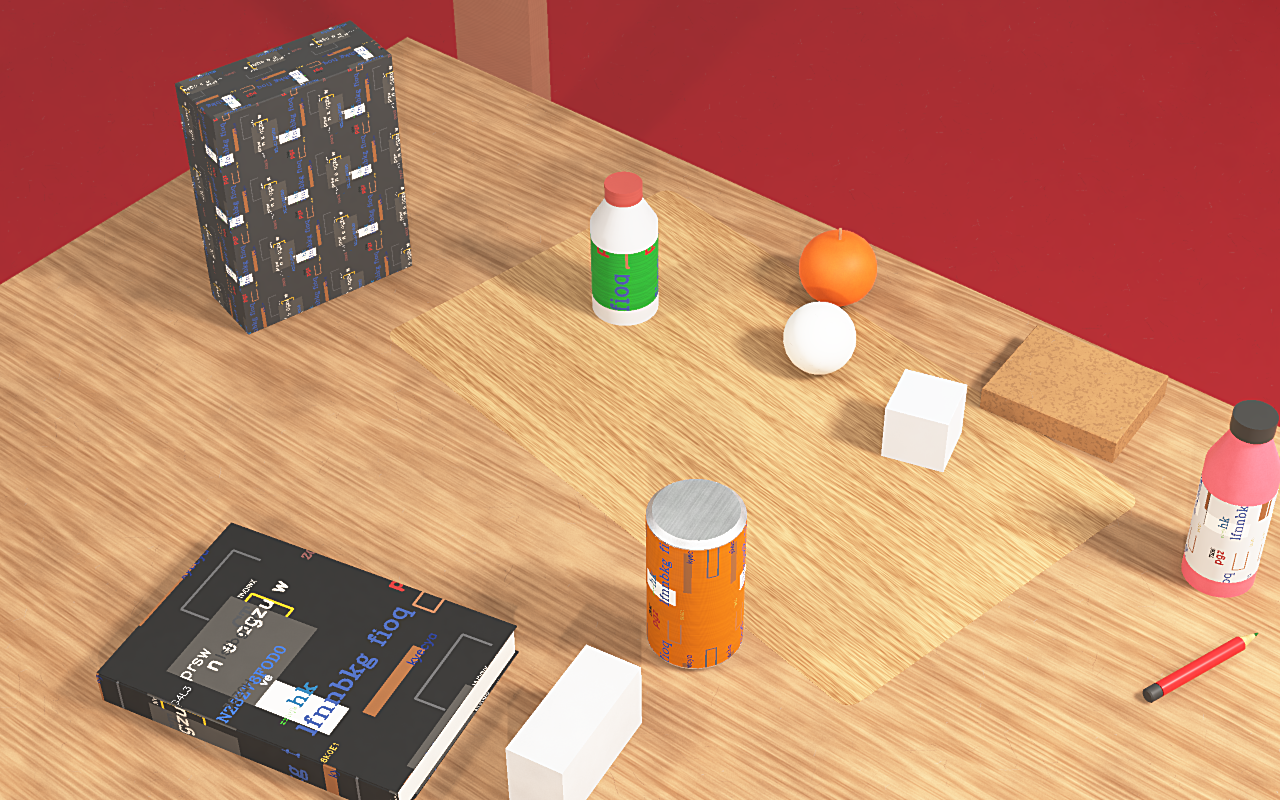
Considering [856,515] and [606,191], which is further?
[606,191]

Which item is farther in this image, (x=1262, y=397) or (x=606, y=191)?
(x=1262, y=397)

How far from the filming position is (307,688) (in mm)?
1408

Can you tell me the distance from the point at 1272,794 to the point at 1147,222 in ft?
6.996

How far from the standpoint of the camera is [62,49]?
12.497 feet

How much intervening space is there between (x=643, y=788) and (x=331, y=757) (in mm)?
200

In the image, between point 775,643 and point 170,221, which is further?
point 170,221

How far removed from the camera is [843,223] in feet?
11.153

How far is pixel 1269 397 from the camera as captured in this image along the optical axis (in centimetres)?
307.6

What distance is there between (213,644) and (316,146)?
16.76 inches

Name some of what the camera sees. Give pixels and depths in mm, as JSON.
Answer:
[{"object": "bottle", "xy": [1234, 504], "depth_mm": 1442}, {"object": "box", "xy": [297, 174], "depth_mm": 1666}]

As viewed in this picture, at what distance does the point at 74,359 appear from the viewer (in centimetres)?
170.5

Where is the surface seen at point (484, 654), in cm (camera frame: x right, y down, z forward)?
(-10.4, 17.0, 142.9)

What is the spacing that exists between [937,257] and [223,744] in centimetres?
211.3

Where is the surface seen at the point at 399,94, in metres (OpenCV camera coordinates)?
(-0.223, -0.283, 1.990)

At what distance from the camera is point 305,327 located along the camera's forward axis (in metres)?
1.733

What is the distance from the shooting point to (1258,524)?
4.775 feet

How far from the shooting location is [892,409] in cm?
157.8
